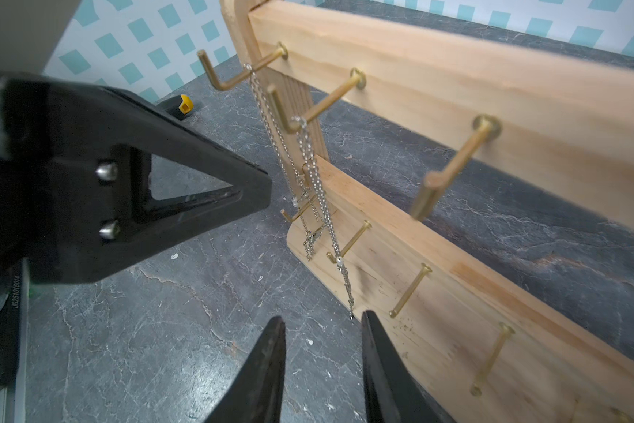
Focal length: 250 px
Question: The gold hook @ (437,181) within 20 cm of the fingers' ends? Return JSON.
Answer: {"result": true}

